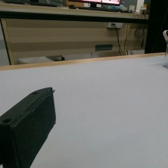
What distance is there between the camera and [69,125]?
24.1cm

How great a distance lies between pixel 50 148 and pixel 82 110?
89mm

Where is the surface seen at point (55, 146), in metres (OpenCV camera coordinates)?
(-0.036, 0.082, 0.208)

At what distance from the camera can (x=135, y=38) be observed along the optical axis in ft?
5.549

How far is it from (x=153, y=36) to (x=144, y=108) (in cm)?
128.6

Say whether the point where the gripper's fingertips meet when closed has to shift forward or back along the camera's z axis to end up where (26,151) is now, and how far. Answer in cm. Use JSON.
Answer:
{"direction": "back", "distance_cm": 4.0}

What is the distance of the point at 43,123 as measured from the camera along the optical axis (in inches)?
3.31

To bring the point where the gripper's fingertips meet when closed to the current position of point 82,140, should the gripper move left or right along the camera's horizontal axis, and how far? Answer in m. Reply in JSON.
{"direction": "left", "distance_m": 0.029}

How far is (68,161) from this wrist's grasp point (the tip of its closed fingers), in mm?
123

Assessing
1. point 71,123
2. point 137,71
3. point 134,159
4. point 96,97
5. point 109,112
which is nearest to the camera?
point 134,159

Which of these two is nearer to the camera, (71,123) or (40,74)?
(71,123)

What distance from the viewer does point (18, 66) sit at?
51.4 centimetres

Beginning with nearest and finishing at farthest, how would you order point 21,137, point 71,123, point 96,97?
point 21,137, point 71,123, point 96,97

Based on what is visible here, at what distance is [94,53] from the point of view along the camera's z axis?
166.3cm

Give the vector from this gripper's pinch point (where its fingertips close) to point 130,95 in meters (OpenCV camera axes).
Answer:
(0.072, 0.018, 0.211)

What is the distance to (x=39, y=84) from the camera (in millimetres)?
364

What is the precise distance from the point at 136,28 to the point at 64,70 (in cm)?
149.0

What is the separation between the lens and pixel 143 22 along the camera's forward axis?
133.6cm

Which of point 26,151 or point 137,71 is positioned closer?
point 26,151

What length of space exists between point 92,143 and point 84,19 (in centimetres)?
109.1

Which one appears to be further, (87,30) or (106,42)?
(106,42)

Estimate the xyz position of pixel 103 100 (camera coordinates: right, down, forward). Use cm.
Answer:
(3.9, 3.3, 30.5)

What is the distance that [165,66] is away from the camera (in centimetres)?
48.3

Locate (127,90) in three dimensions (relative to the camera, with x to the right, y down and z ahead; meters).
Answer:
(0.102, 0.014, 0.342)

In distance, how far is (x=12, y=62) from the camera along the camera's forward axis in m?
1.424

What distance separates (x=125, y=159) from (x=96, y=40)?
151.6 centimetres

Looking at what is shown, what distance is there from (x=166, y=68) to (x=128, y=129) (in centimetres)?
34.4
